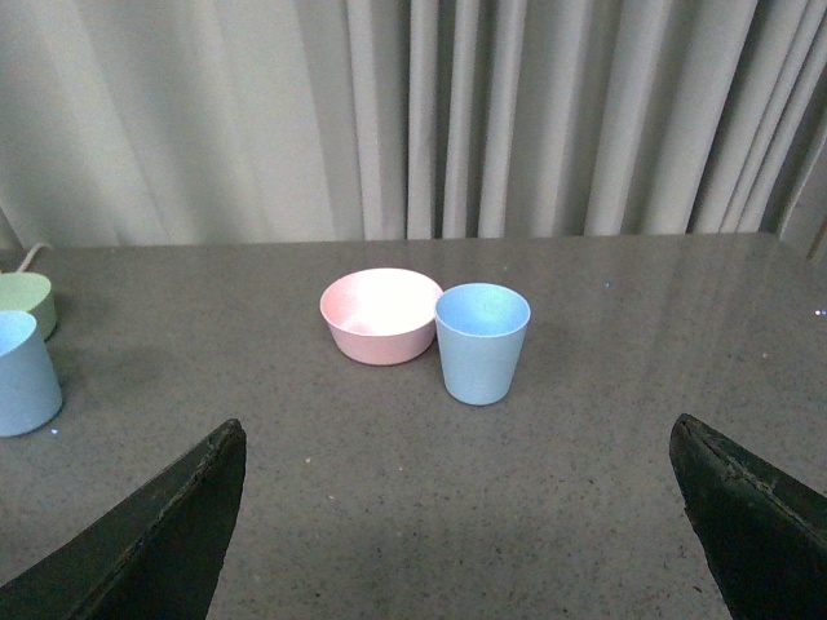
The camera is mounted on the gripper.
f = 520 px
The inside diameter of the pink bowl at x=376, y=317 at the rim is 11.3 cm.
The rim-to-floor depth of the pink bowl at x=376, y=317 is 4.1 cm.
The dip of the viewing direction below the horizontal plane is 32 degrees.
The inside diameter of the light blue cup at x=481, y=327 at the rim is 7.2 cm.
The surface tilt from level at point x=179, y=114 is 85 degrees.
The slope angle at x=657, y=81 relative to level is 87 degrees.
